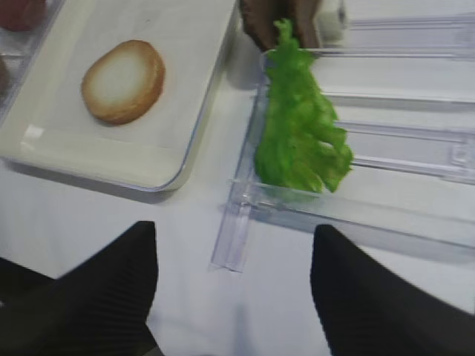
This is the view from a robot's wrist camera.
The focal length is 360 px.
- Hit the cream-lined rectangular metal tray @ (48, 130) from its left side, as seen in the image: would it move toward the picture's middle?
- yes
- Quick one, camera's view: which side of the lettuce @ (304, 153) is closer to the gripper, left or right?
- left
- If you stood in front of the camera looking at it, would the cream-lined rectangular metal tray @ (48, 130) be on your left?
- no
